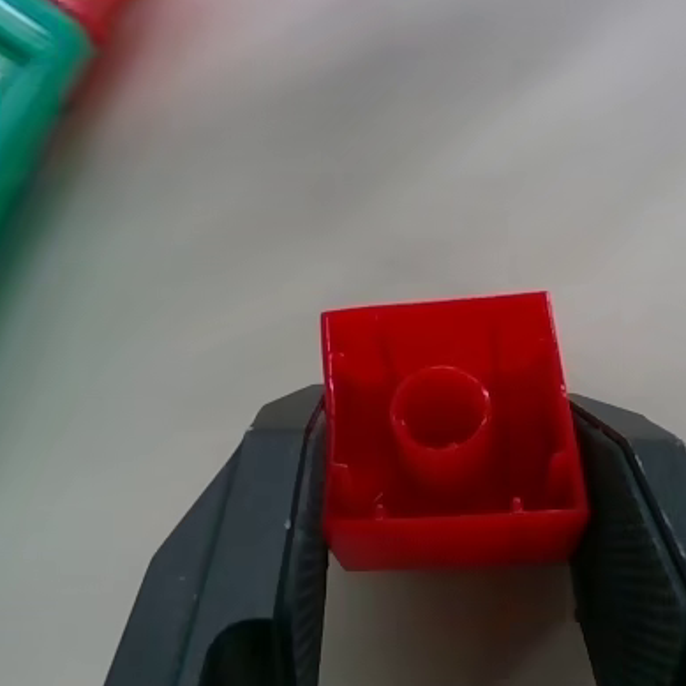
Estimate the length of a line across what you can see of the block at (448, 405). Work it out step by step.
Actual size ≈ 3.5 cm
Edges: (442, 302), (459, 566)
Size in pixels = √((459 - 442)² + (566 - 302)²) = 265 px
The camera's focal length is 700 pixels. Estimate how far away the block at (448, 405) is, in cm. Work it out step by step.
Depth = focal length · actual size / size in pixels = 700 · 3.5 / 265 = 9.2 cm
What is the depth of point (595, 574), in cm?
8.1
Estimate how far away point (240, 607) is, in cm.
6.1
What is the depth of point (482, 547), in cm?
8.6
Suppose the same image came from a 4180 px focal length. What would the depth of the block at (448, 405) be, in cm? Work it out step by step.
Depth = focal length · actual size / size in pixels = 4180 · 3.5 / 265 = 55.2 cm
